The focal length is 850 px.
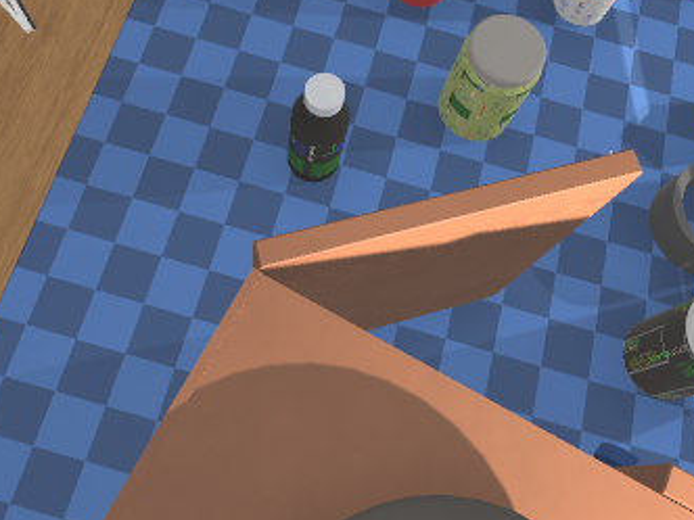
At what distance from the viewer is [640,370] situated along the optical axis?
27.39 inches

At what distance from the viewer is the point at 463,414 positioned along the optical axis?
0.40 meters

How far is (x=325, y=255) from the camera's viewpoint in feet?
1.36

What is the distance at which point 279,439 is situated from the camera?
387mm

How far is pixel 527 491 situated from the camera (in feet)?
1.29
